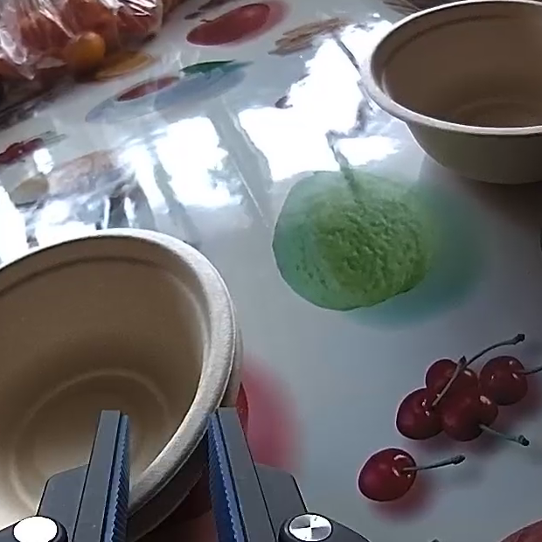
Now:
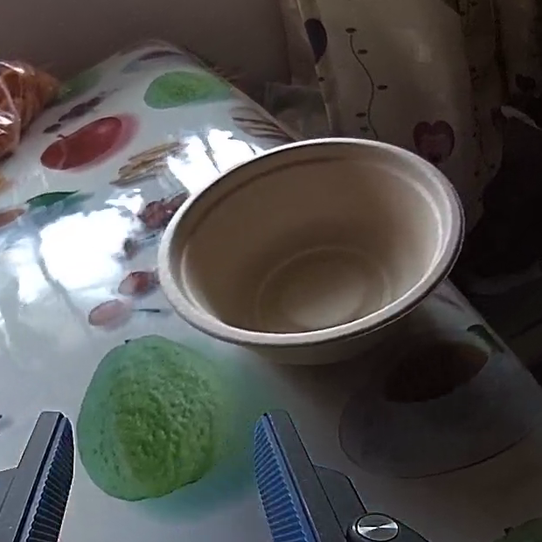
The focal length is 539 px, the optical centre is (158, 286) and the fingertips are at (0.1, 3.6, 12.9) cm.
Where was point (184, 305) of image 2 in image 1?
[401, 104]
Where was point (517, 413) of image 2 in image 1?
out of view
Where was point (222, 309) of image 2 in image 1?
[428, 114]
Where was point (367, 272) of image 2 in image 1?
[540, 114]
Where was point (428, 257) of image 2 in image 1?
out of view
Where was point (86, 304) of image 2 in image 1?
[261, 153]
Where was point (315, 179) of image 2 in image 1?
[490, 33]
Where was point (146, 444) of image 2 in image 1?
[351, 259]
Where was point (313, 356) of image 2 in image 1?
[509, 171]
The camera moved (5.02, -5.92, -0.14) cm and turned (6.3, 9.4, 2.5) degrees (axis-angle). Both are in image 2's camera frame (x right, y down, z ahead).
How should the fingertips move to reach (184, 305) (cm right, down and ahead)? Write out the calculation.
Match in image 1: (401, 104)
Lens distortion: too large to triangulate
Depth by eye ~ 21.0 cm
Right of the camera = (x - centre x) * depth / focal length = (184 - 158) * 21.0 / 539 = 1.0 cm
Down from the camera = (y - centre y) * depth / focal length = (305 - 286) * 21.0 / 539 = 0.7 cm
Offset = (right, down, depth) - fingertips = (1.0, 0.7, 21.0) - (0.1, 3.6, 12.9) = (0.9, -2.9, 8.1) cm
Would the fingertips close on that exact spot? no
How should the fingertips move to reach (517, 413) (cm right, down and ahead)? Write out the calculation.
Match in image 1: out of view, so can't triangulate
Depth by eye ~ 17.8 cm
Right of the camera ~ 14.5 cm
Down from the camera ~ 5.1 cm
Offset = (right, down, depth) - fingertips = (14.5, 5.1, 17.8) - (0.1, 3.6, 12.9) = (14.4, 1.5, 4.9) cm
Would the fingertips close on that exact spot? no
